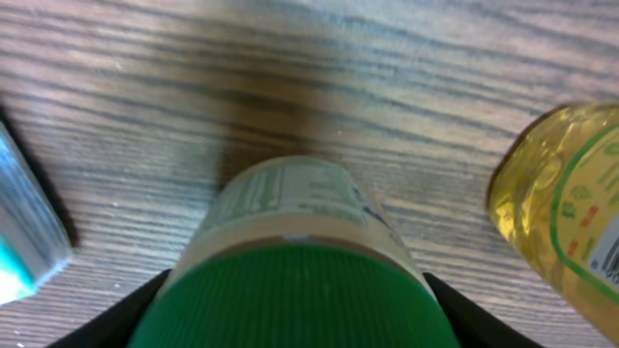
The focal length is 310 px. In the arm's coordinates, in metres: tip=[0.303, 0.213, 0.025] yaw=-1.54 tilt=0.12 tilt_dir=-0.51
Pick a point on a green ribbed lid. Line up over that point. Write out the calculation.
Green ribbed lid: at (294, 252)
Going straight down, the gripper lands at: (301, 235)
Error right in the picture ≈ -0.004 m
Error up in the picture ≈ 0.029 m (measured parallel to the ground, though from here the point appears below the landing spot)
Picture right, in the arm's axes = (cos(yaw), sin(yaw)) = (cos(-1.54), sin(-1.54)) = (0.031, -1.000)
Picture up, in the arm's axes = (-sin(yaw), cos(yaw)) = (1.000, 0.031)
Move = error right * picture right + error up * picture up = -0.004 * (0.031, -1.000) + 0.029 * (1.000, 0.031) = (0.029, 0.005) m
New position = tip + move = (0.303, 0.213) + (0.029, 0.005) = (0.332, 0.218) m
Length of the move = sqrt(0.029^2 + 0.005^2) = 0.029 m
Lined up to begin with (within 0.02 m)? 0.029 >= 0.02, so no
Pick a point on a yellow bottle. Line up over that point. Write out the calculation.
Yellow bottle: at (572, 193)
Going straight down, the gripper lands at: (301, 235)
Error right in the picture ≈ 0.076 m
Error up in the picture ≈ 0.030 m
Picture right, in the arm's axes = (cos(yaw), sin(yaw)) = (cos(-1.54), sin(-1.54)) = (0.031, -1.000)
Picture up, in the arm's axes = (-sin(yaw), cos(yaw)) = (1.000, 0.031)
Move = error right * picture right + error up * picture up = 0.076 * (0.031, -1.000) + 0.030 * (1.000, 0.031) = (0.032, -0.075) m
New position = tip + move = (0.303, 0.213) + (0.032, -0.075) = (0.335, 0.138) m
Length of the move = sqrt(0.032^2 + (-0.075)^2) = 0.082 m
Lined up to begin with (within 0.02 m)? 0.082 >= 0.02, so no
